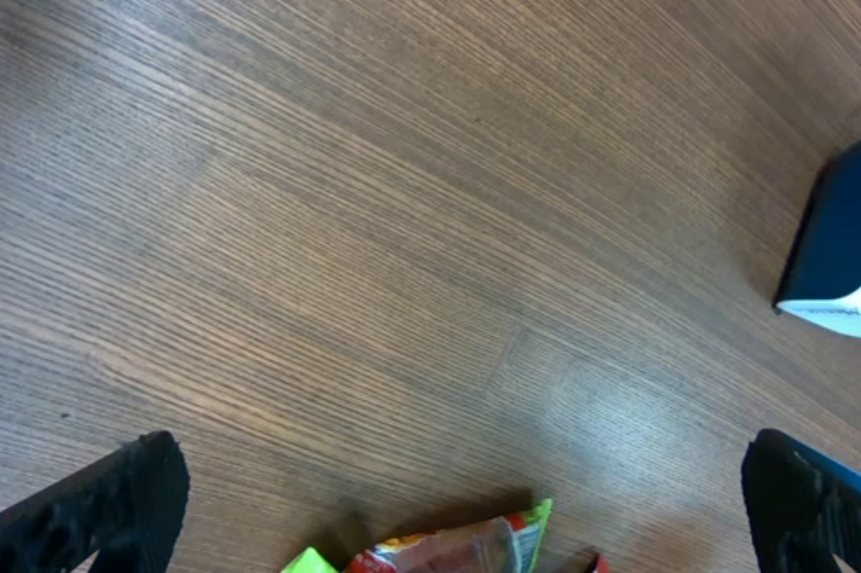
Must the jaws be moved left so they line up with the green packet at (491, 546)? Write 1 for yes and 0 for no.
0
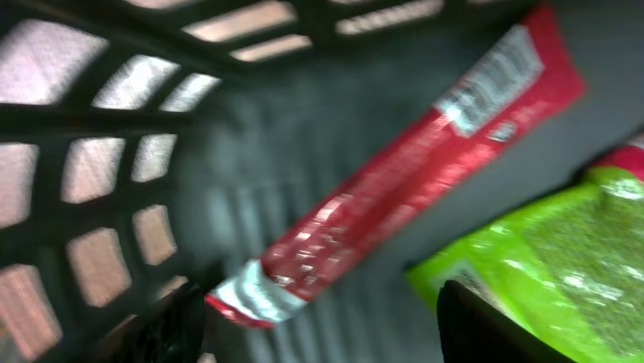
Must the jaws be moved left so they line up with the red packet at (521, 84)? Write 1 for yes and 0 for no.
0
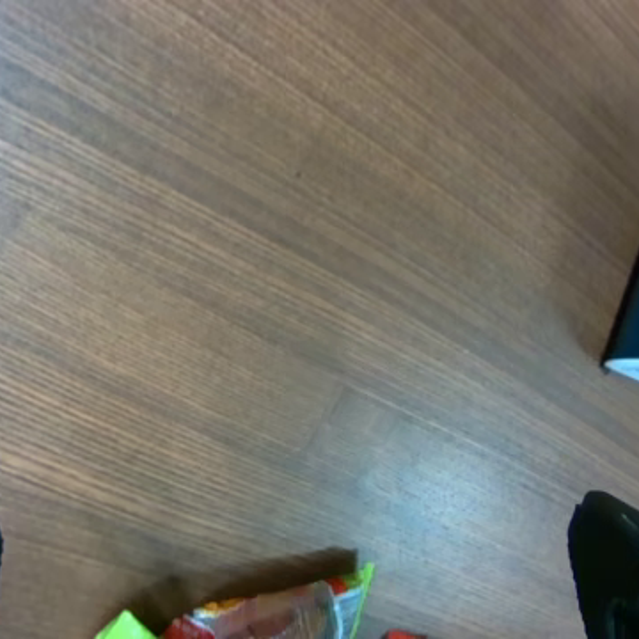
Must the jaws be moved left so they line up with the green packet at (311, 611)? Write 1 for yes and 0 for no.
0
